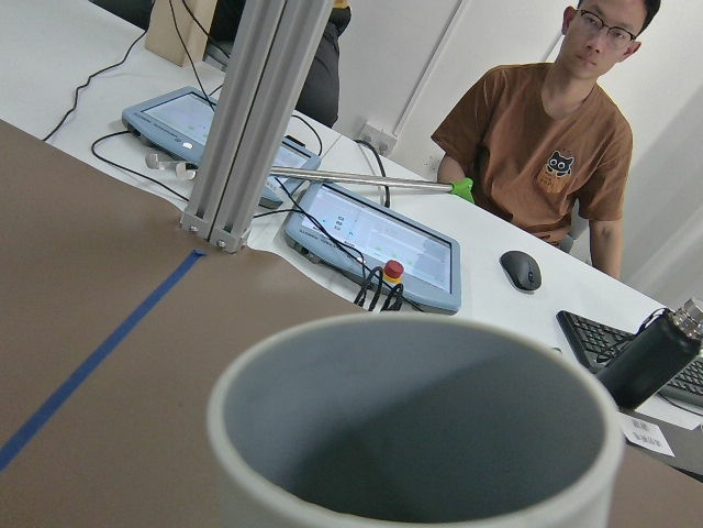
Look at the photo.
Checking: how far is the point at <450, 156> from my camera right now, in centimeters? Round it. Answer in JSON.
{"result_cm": 151}
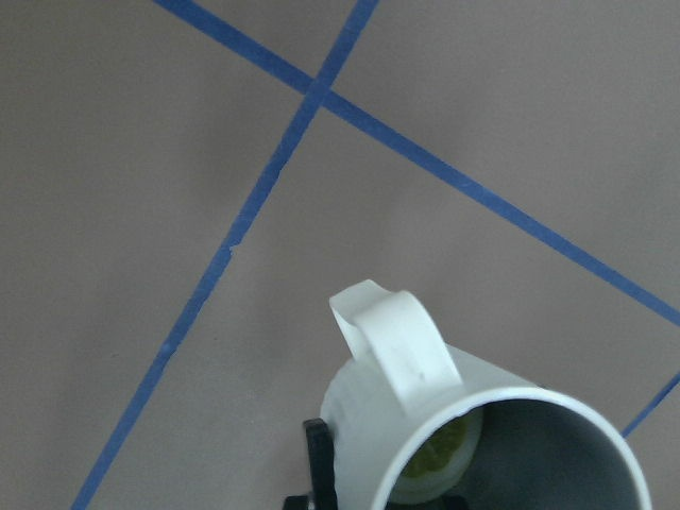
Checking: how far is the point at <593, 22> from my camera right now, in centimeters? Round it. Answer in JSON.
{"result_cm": 28}
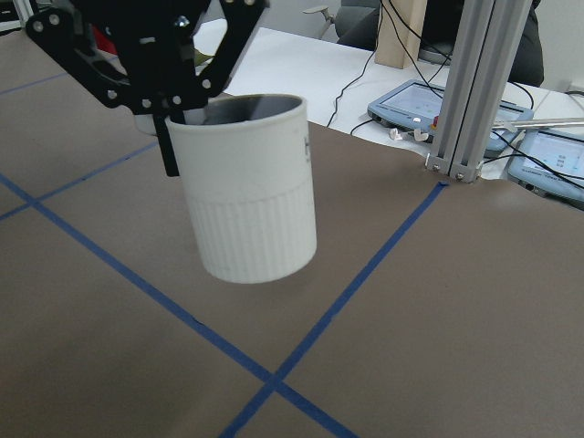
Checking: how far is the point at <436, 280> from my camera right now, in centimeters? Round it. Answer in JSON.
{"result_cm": 43}
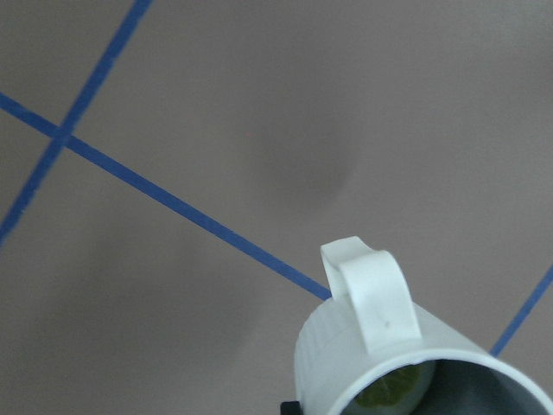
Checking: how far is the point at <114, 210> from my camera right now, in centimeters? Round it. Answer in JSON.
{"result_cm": 30}
